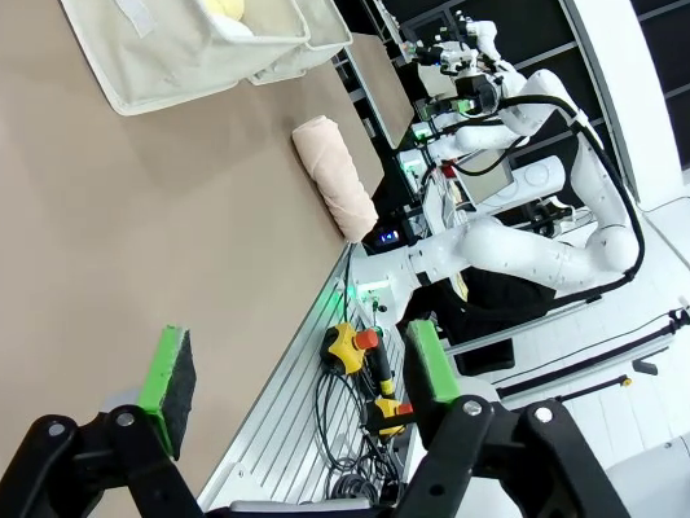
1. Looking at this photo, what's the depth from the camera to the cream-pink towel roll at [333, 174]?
Approx. 29.8 in.
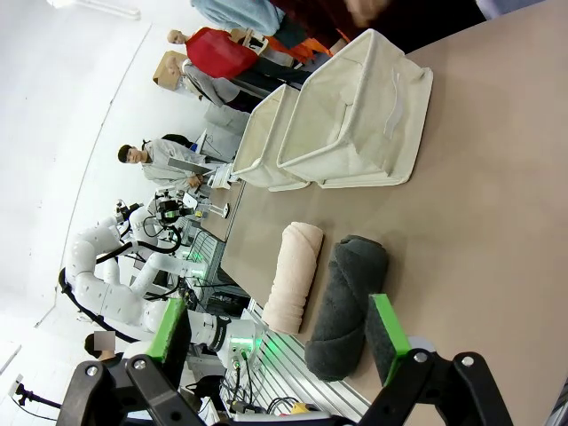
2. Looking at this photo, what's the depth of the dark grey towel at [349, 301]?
Approx. 16.4 in.
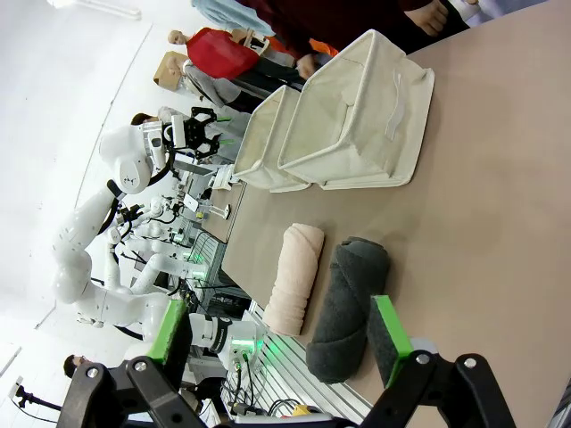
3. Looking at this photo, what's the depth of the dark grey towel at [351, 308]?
Approx. 16.4 in.
